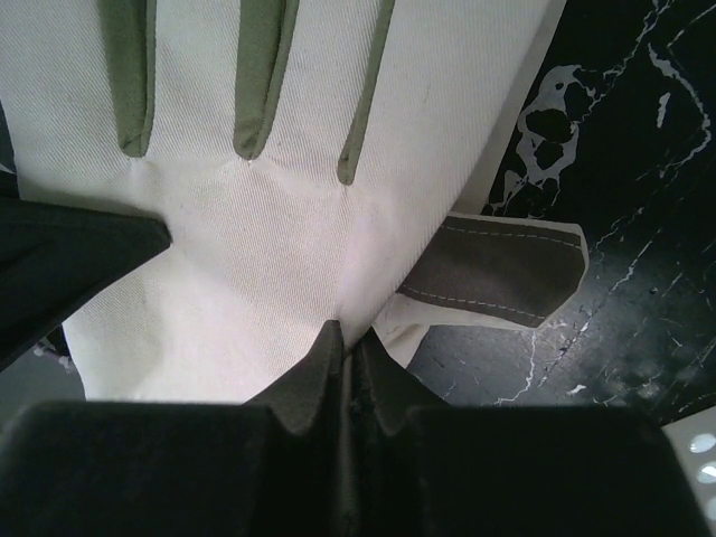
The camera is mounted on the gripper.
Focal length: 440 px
Q: Range to the spot at pixel [556, 171]?
1: 3.4 inches
2: 6.6 inches
A: 2
Q: Looking at this photo, what's the depth of the spot at pixel [305, 346]?
1: 6.3 inches
2: 10.8 inches
3: 3.7 inches
A: 1
Q: Range to the spot at pixel [678, 52]?
1: 2.8 inches
2: 5.6 inches
A: 2
Q: Measure the straight-line distance from the spot at pixel [297, 352] to the spot at pixel [231, 313].
1: 1.2 inches
2: 0.7 inches
A: 1
Q: The spot at pixel [556, 171] to the spot at pixel [305, 346], how far?
1: 2.2 inches
2: 1.1 inches
3: 0.5 inches
4: 4.6 inches
A: 4
Q: Hey, which is nearer the camera, the spot at pixel [231, 313] or the spot at pixel [397, 338]?
1: the spot at pixel [231, 313]
2: the spot at pixel [397, 338]
A: 1
Q: Please report the distance between the lens and the spot at pixel [297, 352].
1: 3.2 inches
2: 6.4 inches
A: 2
